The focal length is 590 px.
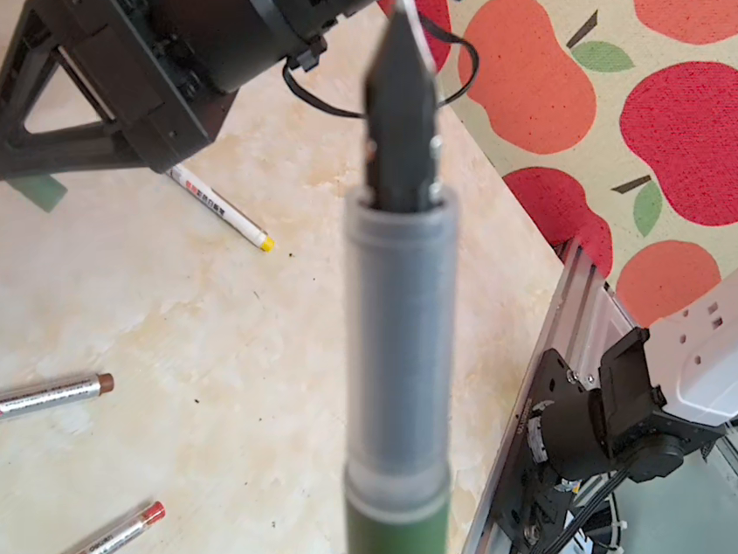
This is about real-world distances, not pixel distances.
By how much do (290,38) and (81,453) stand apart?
206 millimetres

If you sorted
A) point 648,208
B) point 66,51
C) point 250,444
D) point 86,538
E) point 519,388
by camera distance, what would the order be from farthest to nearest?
point 648,208
point 519,388
point 250,444
point 86,538
point 66,51

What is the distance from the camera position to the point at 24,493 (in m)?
0.27

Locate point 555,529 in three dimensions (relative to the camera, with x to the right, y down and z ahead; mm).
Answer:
(150, 188, 472)

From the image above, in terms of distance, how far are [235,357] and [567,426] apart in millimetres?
279

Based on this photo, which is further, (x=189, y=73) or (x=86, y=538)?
(x=86, y=538)

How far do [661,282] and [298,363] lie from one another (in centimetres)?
54.3

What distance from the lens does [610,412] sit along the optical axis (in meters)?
0.44

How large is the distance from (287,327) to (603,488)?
0.28m

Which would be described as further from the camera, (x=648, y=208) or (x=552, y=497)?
(x=648, y=208)

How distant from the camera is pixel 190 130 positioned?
20.3 centimetres

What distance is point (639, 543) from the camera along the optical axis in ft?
1.86

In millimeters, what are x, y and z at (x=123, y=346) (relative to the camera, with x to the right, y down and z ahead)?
(-130, 34, 319)

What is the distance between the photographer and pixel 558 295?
664 mm

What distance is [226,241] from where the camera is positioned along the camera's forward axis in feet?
1.28

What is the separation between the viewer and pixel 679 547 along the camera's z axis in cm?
61.3

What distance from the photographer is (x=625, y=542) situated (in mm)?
554

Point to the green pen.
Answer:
(396, 374)
